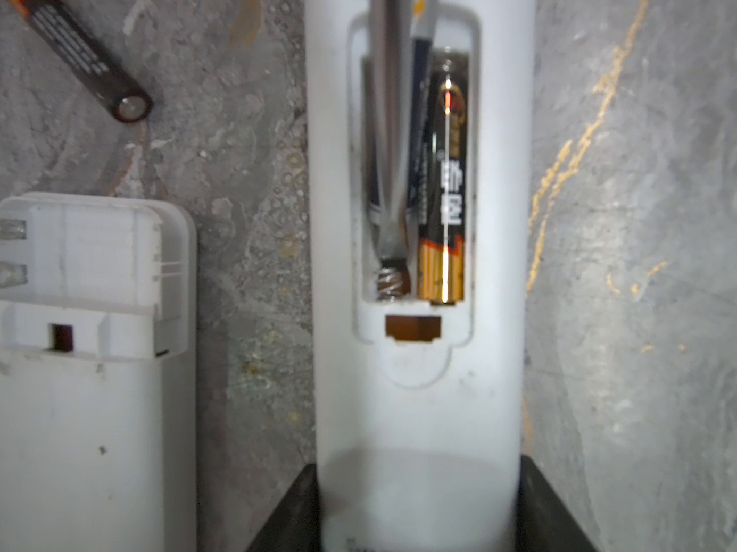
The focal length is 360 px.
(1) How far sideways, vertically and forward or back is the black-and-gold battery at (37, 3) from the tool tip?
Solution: 3.6 inches left, 4.1 inches up, 1.8 inches forward
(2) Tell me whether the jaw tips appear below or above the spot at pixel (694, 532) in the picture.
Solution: above
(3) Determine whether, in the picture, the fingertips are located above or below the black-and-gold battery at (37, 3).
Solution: below
